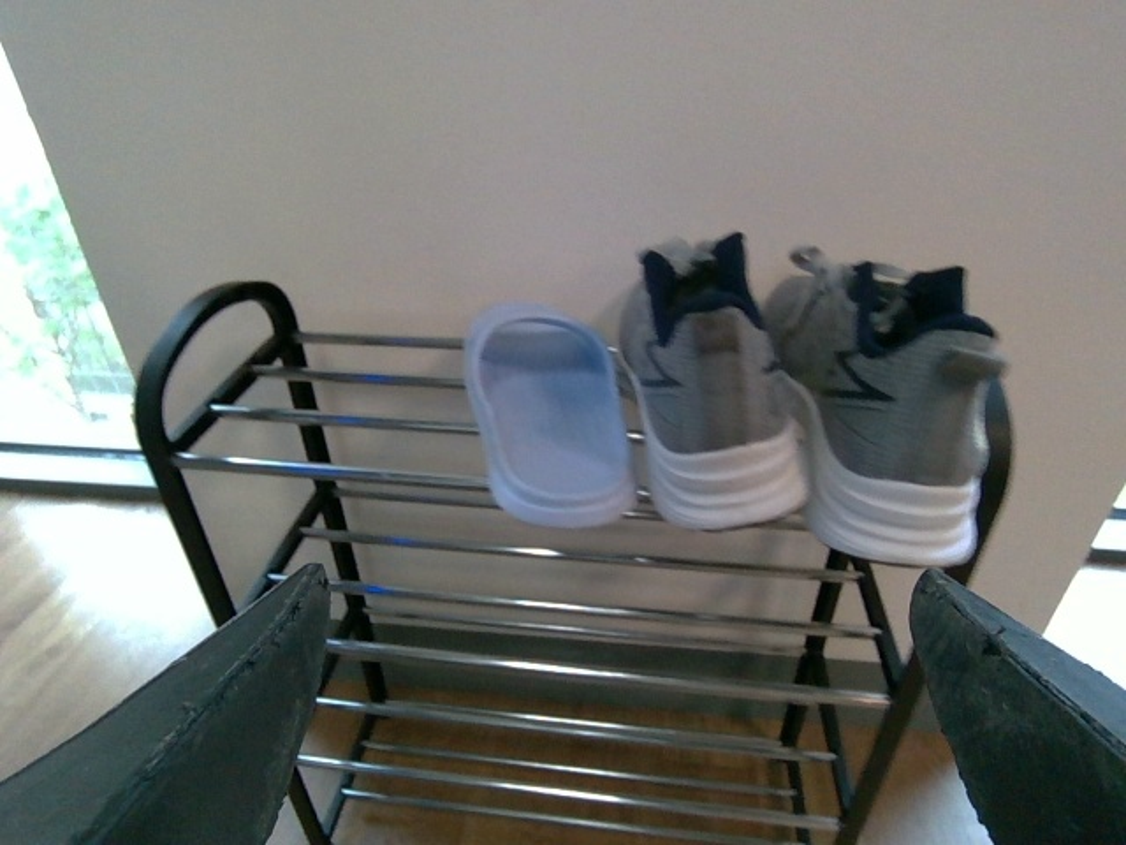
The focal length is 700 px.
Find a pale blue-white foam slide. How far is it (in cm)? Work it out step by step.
Pixel: (541, 386)
Endpoints: (480, 428), (618, 401)
Span in the image = √((618 − 480)² + (428 − 401)²) = 141 px
True span ≈ 8.7 cm
Distance from the camera = focal length × true span / span in the image = 700 × 8.7 / 141 = 43.2 cm
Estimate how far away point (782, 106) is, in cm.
49.1
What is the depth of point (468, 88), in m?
0.504
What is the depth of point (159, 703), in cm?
7.0
